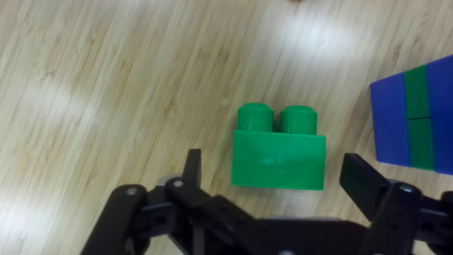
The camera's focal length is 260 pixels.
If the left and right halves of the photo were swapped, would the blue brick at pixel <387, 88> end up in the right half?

no

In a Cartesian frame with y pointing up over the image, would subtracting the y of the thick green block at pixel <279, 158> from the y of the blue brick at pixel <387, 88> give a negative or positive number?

positive

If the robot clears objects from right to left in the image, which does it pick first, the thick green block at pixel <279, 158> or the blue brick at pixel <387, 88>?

the blue brick

